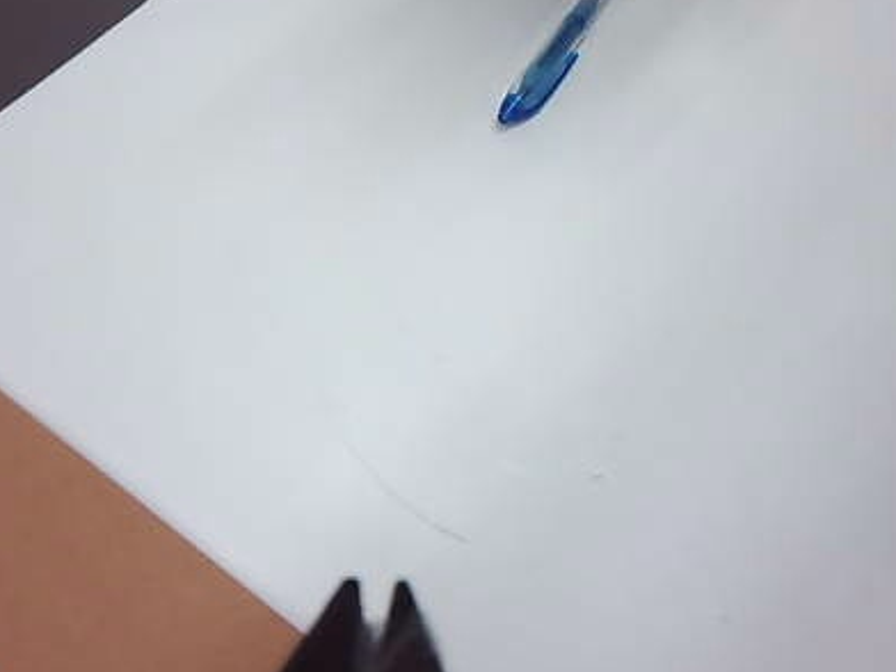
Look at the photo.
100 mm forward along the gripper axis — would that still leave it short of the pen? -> yes
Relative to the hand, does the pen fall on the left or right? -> right
